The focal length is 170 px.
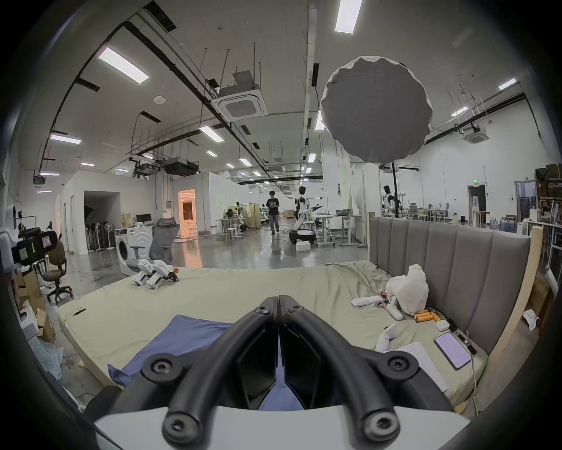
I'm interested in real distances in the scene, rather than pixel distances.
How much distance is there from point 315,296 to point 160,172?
8380 mm

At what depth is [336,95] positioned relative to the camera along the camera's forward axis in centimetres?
89.1

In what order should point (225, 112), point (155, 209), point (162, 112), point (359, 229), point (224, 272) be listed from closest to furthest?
point (224, 272) → point (225, 112) → point (359, 229) → point (162, 112) → point (155, 209)

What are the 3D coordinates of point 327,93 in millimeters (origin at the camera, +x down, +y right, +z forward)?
(-930, 322, 909)

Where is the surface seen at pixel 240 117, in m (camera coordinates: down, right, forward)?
(-2.549, -0.973, 3.315)

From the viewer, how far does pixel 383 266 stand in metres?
0.928

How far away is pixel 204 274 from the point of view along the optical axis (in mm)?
1129

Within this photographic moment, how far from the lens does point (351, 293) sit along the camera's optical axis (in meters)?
0.739

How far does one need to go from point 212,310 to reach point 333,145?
6612 mm

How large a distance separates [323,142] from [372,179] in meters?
4.013

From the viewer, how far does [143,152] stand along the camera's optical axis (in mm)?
4502

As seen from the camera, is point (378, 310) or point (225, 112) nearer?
point (378, 310)

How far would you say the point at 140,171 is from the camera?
548.6 cm

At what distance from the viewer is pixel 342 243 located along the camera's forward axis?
12.895 ft

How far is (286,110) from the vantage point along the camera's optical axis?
5.563 metres

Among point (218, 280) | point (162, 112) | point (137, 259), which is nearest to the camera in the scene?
point (218, 280)

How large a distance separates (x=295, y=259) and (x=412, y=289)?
2675mm

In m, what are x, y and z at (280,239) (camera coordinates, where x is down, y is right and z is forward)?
(0.450, -0.021, 5.214)

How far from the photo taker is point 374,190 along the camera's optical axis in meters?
2.662

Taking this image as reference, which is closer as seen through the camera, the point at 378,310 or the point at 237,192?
the point at 378,310

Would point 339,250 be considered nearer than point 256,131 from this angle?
Yes

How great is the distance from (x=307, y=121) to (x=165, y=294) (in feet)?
20.362

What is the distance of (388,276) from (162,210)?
26.687ft
